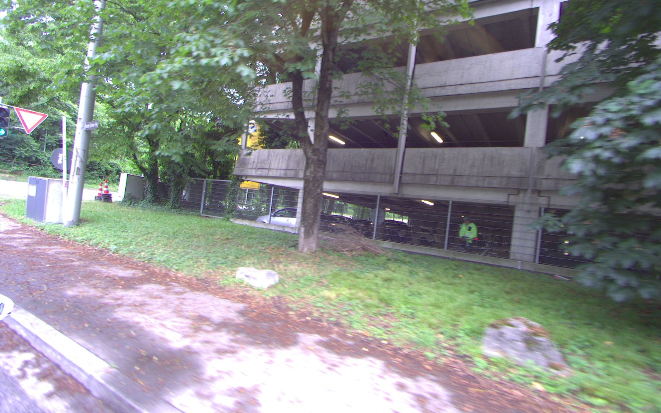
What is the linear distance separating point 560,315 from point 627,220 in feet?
5.04

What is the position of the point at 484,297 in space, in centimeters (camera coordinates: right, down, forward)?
(252, 130, 560)

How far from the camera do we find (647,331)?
4.55m

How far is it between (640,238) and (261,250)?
23.0 feet

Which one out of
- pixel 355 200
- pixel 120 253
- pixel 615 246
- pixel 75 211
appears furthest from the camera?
pixel 355 200

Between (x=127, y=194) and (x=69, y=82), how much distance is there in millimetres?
11711

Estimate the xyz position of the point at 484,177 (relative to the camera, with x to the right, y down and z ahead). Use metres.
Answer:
(4.63, -1.12, 10.30)

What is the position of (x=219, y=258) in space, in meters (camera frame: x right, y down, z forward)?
(-2.38, 0.87, 7.16)

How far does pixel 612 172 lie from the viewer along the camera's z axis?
3572 mm

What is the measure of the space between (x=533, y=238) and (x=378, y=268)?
17.6 feet

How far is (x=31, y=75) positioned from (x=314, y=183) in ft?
40.5

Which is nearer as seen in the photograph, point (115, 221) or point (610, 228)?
point (610, 228)

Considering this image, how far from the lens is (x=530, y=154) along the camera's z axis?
9779 mm

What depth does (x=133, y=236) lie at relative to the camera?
28.8ft

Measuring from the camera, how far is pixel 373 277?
6.24 m

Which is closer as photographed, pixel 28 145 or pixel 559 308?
pixel 559 308

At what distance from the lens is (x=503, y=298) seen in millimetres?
5418

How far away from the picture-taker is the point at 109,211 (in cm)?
1310

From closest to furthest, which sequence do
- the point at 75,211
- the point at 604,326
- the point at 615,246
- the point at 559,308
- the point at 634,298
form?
the point at 634,298 → the point at 615,246 → the point at 604,326 → the point at 559,308 → the point at 75,211

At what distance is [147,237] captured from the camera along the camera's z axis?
8.95 metres

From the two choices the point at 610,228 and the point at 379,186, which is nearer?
the point at 610,228

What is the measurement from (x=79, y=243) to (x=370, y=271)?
6.57 m

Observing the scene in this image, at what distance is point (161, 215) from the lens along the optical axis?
1394cm
